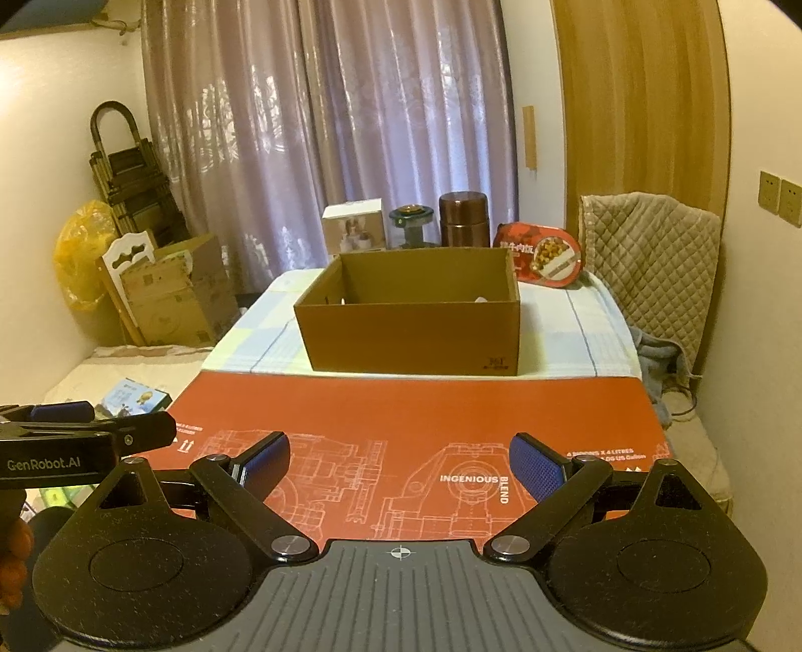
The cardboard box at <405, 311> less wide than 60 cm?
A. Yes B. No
A
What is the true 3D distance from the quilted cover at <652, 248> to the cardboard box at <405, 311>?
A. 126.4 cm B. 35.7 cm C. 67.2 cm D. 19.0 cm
C
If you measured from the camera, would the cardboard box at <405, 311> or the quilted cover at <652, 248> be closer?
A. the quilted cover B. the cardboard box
B
